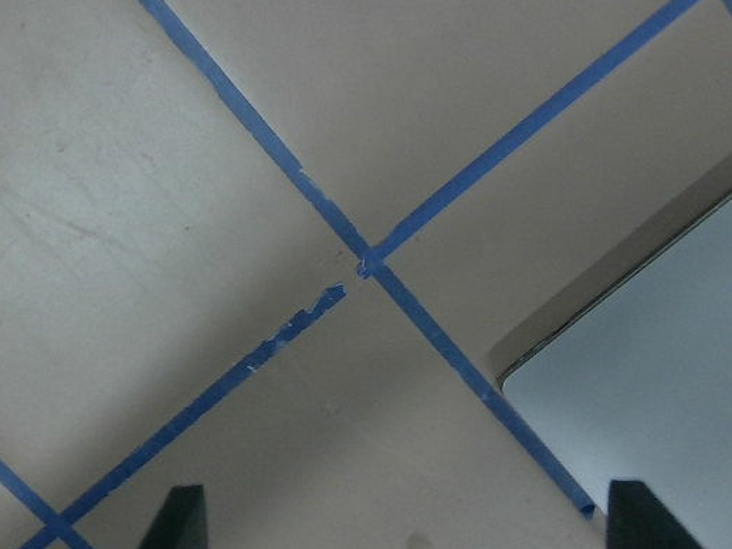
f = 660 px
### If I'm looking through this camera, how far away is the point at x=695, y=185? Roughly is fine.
The camera is 37 centimeters from the point at x=695, y=185.

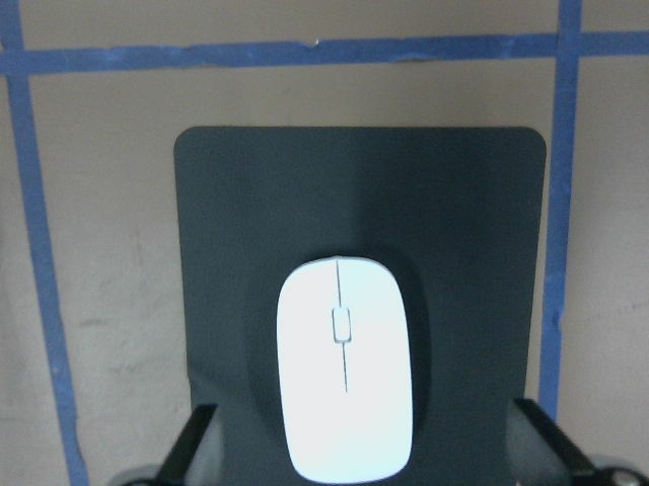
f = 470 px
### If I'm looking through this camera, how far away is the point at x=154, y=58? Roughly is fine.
The camera is 20 centimeters from the point at x=154, y=58.

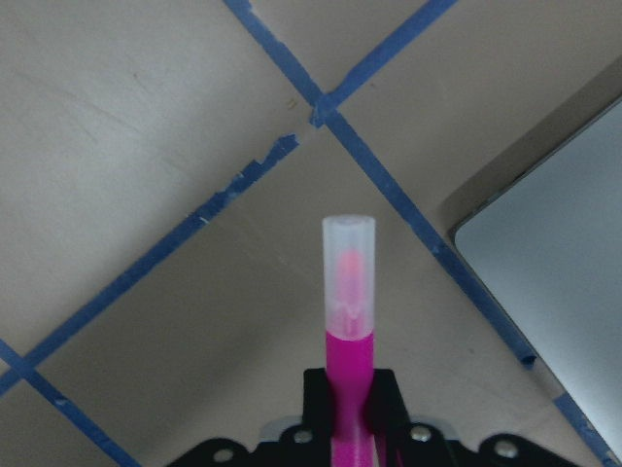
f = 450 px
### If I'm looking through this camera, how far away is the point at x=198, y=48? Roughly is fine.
The camera is 24 centimeters from the point at x=198, y=48.

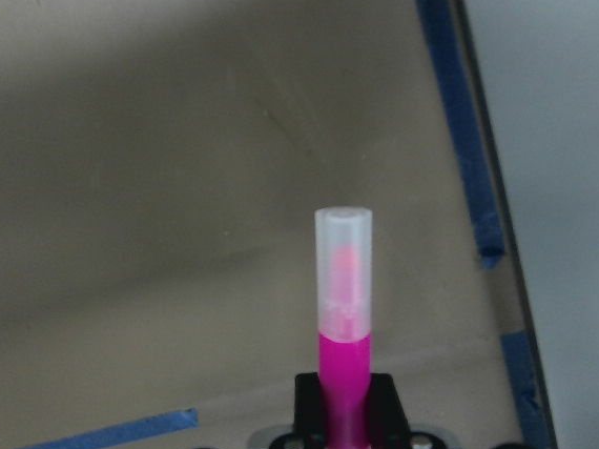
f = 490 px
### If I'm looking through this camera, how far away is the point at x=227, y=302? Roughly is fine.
The camera is 20 centimeters from the point at x=227, y=302.

